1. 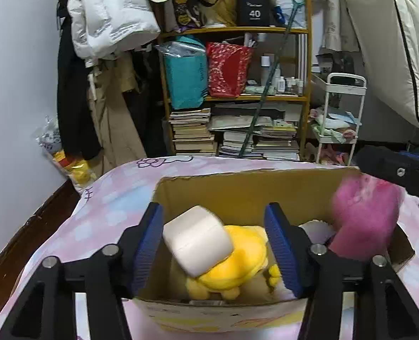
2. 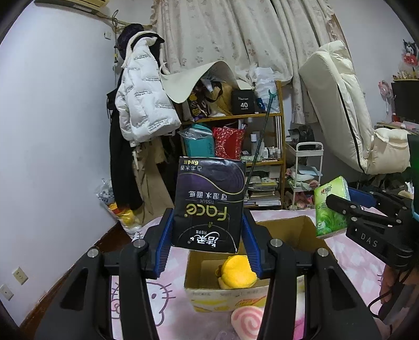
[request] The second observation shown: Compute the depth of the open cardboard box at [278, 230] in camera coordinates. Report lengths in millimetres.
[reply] Roughly 308 mm.
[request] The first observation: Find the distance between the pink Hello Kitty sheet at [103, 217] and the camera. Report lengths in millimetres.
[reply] Roughly 361 mm.
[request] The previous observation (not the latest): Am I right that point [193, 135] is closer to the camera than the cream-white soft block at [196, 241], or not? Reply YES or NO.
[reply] NO.
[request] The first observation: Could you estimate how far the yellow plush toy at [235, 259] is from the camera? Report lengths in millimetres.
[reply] Roughly 215 mm.
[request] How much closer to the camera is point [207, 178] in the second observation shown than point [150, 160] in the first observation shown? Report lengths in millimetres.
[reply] 432 mm.
